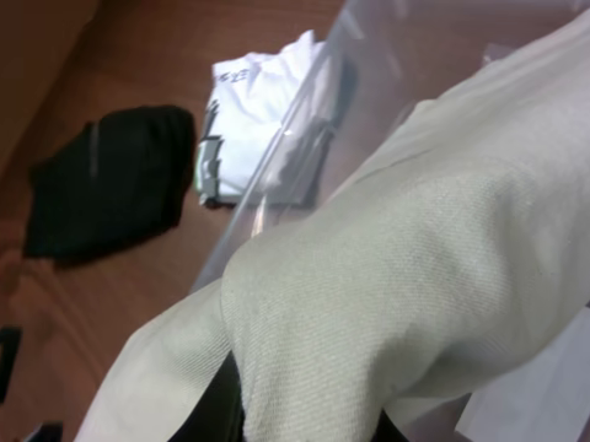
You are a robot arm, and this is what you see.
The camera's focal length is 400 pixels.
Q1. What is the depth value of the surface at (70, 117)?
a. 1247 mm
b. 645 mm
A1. b.

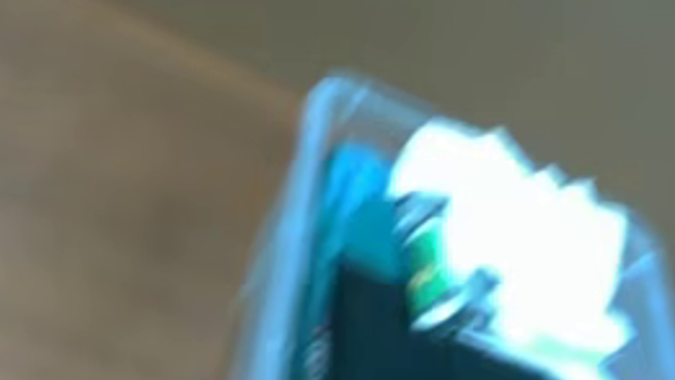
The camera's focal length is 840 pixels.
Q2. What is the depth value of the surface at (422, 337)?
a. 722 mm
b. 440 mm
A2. b.

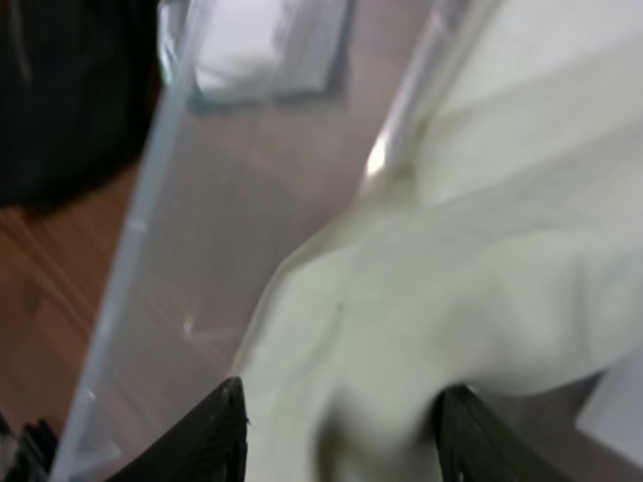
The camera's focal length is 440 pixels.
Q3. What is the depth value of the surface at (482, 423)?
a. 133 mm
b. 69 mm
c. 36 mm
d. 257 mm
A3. b.

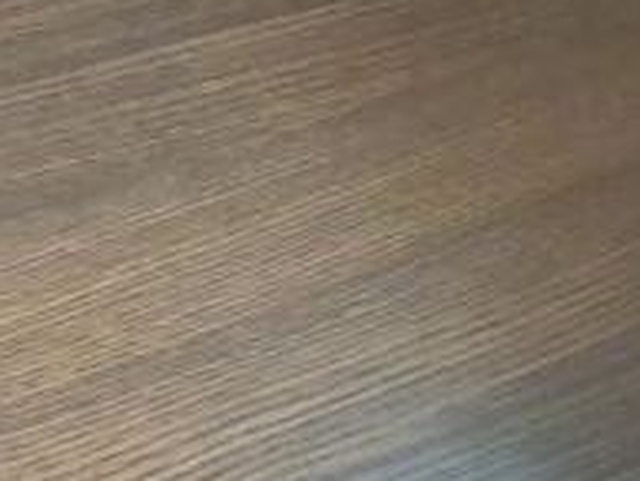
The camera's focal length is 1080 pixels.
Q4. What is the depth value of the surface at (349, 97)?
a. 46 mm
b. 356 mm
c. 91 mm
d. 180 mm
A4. b.

